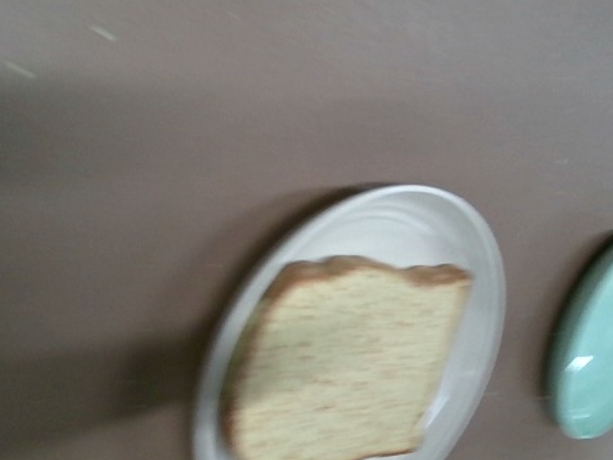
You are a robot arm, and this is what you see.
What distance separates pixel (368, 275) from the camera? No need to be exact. 11 in
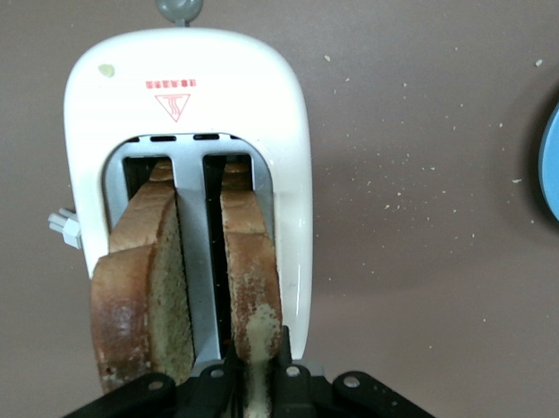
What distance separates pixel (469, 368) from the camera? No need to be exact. 16 in
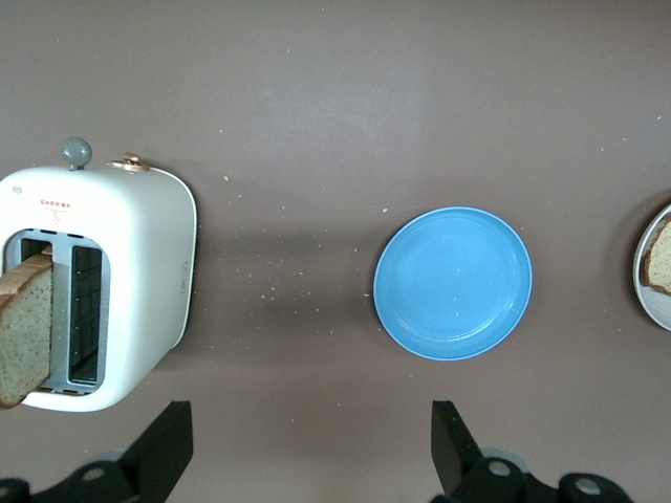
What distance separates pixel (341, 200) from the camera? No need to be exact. 20 in
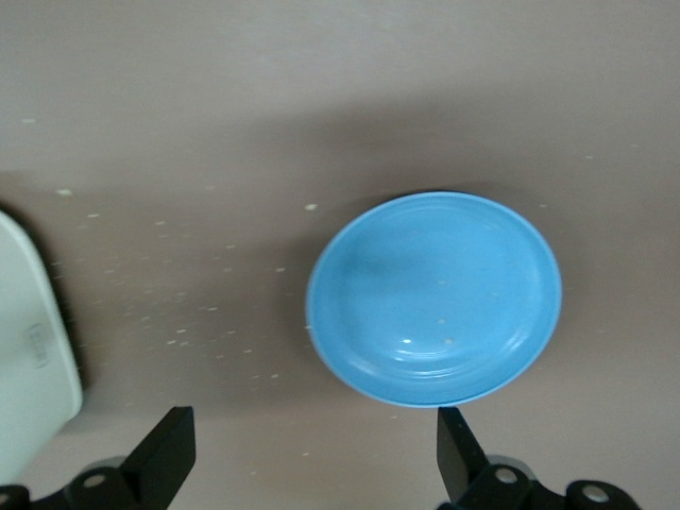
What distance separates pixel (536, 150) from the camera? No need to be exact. 12 in
